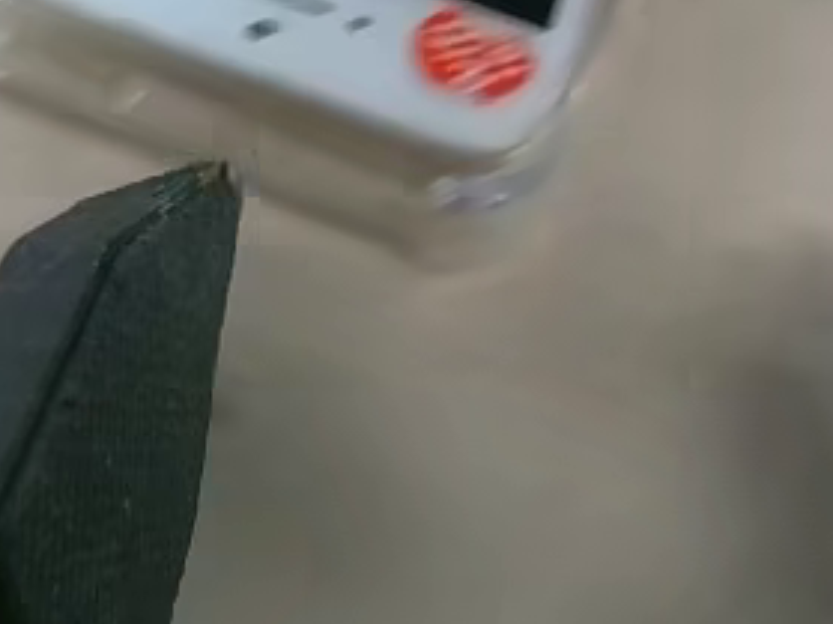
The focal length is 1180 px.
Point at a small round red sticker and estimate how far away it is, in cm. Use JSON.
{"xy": [482, 61], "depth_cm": 10.8}
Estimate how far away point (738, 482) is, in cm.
9.9
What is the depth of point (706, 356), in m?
0.106
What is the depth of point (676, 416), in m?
0.102
